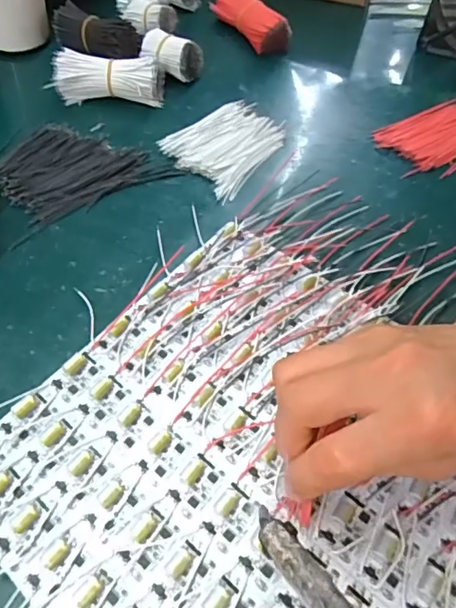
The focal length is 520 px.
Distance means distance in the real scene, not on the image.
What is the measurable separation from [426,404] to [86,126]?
0.346 meters

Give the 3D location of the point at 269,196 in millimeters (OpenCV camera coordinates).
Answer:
(30, -82, 388)

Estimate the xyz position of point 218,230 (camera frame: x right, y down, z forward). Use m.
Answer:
(-0.008, -0.053, 0.361)

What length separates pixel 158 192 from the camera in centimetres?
38.8

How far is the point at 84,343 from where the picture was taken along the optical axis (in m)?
0.309

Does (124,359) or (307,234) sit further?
(307,234)

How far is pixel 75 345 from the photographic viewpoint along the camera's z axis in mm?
306

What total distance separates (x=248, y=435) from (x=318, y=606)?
11.0cm

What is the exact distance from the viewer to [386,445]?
0.211 m

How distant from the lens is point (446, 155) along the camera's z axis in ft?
1.411

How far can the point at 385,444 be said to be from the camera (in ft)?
0.691

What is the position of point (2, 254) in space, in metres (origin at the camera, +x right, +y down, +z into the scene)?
(-0.153, -0.034, 0.339)

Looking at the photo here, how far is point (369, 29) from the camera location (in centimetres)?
52.5

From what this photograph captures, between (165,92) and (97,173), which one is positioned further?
(165,92)

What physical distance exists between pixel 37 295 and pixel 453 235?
0.292 m

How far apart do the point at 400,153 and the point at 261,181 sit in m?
0.123

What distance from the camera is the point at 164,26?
480 millimetres

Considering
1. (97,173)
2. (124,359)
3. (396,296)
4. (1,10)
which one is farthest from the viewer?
(1,10)

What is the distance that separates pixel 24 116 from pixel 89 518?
14.88 inches

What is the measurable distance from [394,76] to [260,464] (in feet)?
1.268

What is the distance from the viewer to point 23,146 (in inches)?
15.28

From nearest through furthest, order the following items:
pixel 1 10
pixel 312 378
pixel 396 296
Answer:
pixel 312 378 → pixel 396 296 → pixel 1 10
